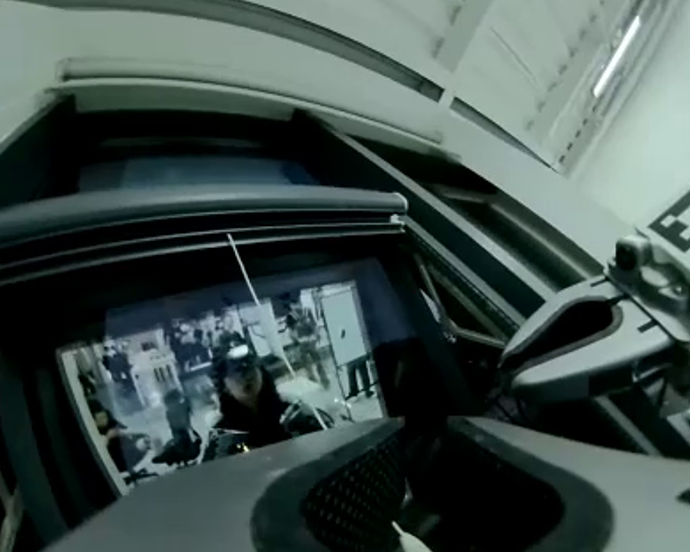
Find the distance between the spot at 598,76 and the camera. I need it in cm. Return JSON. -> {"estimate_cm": 160.6}
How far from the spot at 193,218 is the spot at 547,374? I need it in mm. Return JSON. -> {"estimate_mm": 406}
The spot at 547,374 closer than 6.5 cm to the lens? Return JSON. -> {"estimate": false}
